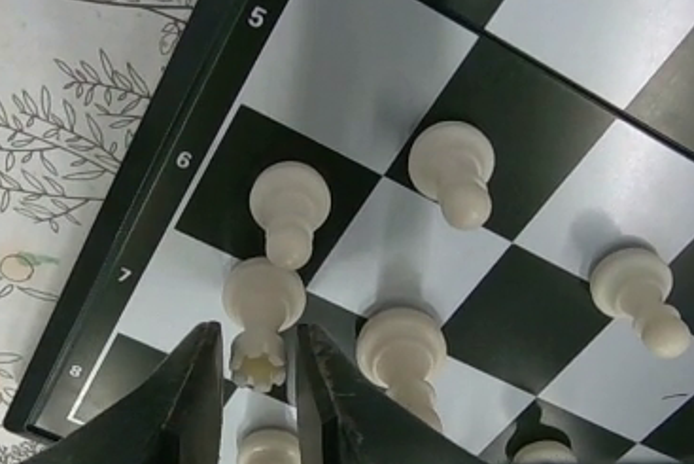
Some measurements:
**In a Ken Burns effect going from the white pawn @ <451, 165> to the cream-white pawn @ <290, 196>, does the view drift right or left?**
left

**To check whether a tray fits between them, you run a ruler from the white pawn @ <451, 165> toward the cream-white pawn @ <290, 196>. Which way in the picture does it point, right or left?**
left

